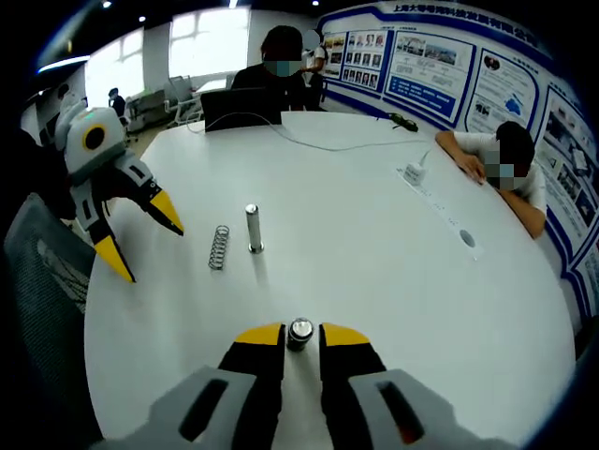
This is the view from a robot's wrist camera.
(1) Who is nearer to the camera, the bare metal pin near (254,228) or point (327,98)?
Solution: The bare metal pin near (254,228).
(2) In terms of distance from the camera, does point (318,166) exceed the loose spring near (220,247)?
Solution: Yes.
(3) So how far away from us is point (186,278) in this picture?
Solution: 0.175 m.
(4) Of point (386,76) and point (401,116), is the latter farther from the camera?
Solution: No.
